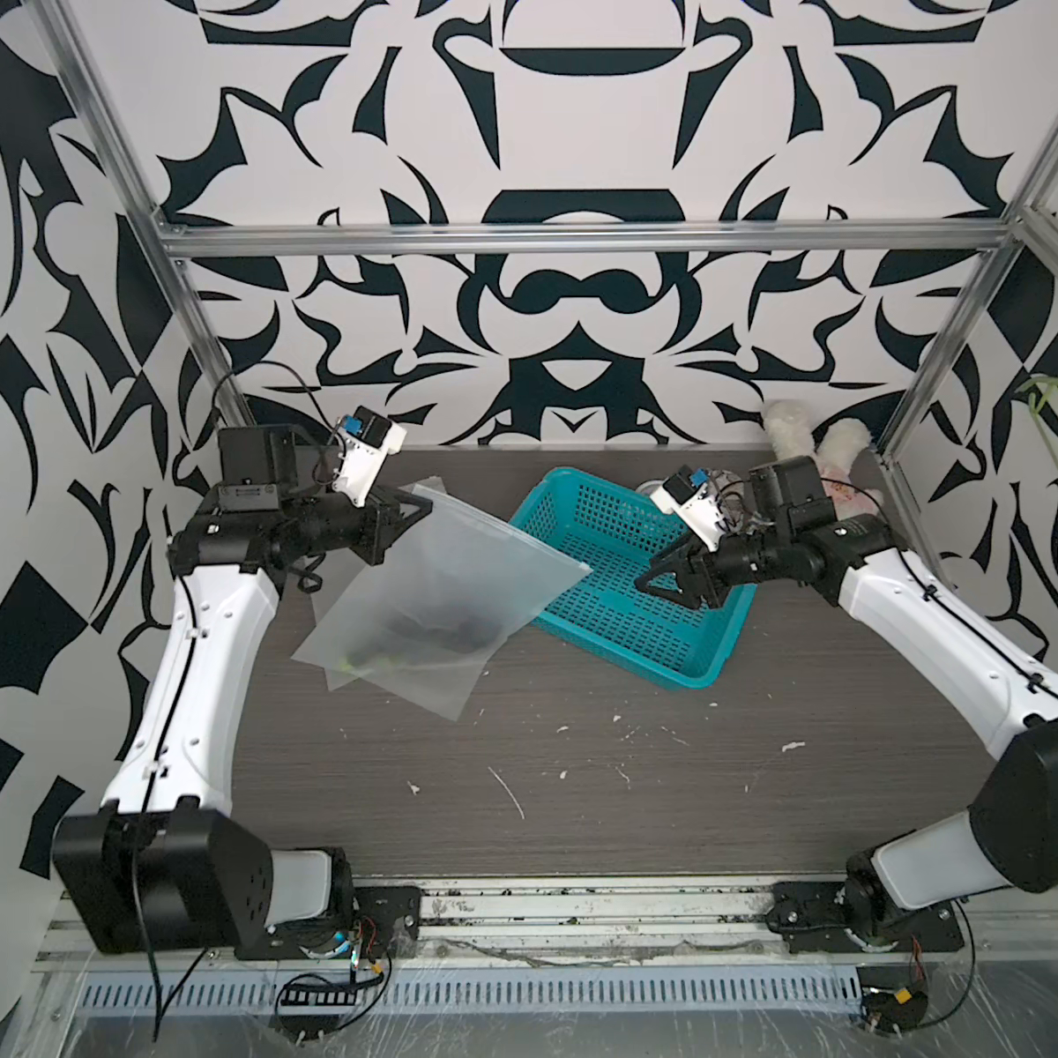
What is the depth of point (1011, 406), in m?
0.96
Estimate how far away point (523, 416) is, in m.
1.21
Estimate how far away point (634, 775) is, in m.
0.86
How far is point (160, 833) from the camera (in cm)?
41.1
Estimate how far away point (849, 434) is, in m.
1.14
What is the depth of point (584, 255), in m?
0.98
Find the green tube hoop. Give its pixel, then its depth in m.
(1051, 383), 0.848 m
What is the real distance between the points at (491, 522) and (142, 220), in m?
0.64
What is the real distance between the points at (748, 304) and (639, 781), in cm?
72.9
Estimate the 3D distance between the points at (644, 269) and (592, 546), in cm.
43.3
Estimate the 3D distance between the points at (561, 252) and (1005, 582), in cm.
80.6
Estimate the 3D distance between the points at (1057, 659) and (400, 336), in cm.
105.0
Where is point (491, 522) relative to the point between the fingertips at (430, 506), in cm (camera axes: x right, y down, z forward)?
6.5, 1.8, 3.3
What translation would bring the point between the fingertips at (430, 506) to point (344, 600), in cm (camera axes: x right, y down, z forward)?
-11.9, 11.5, 7.7
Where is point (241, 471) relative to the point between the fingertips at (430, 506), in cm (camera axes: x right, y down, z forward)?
-13.3, -2.7, -17.1
